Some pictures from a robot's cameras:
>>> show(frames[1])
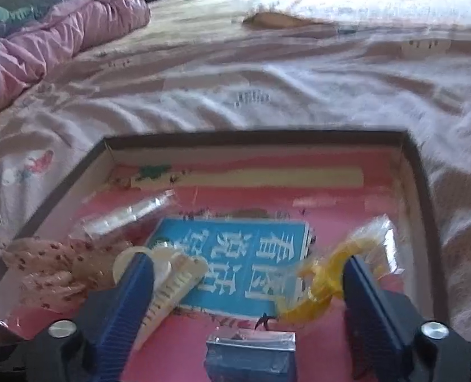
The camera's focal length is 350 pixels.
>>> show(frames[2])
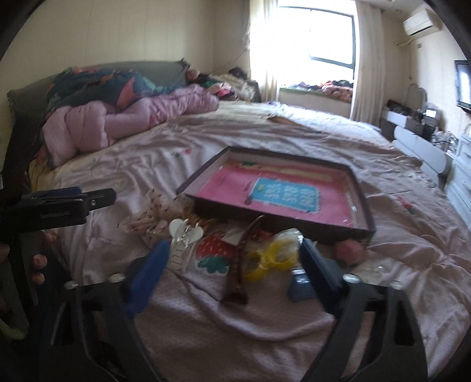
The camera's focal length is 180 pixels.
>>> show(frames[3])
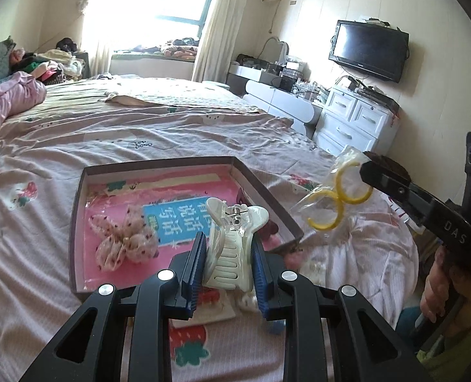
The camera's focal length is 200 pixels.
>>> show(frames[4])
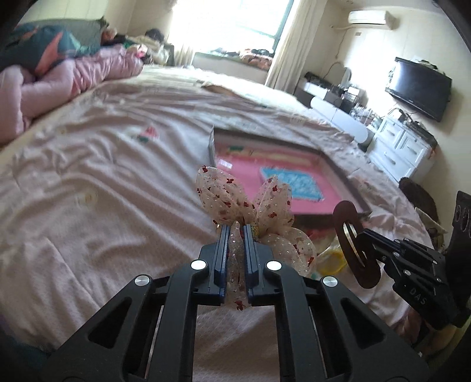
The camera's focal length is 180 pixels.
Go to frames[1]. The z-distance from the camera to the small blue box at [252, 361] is 5.8 inches.
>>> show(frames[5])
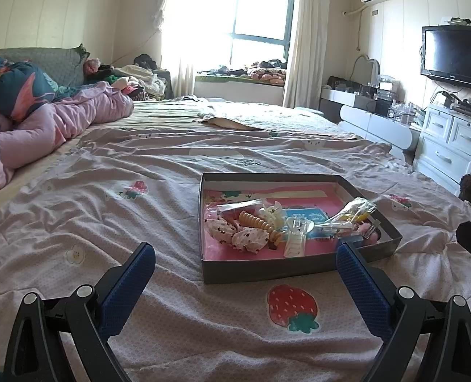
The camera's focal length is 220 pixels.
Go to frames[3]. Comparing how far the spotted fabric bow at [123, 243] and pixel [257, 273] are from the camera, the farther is the spotted fabric bow at [123, 243].
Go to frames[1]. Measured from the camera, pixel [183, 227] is 10.7 inches away.
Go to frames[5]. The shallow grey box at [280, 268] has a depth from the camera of 9.6 inches.
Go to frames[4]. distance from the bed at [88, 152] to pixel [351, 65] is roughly 118.2 inches
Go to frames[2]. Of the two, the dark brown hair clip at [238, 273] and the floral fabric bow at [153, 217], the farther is the floral fabric bow.
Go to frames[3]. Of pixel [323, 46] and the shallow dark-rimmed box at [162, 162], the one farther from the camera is pixel [323, 46].
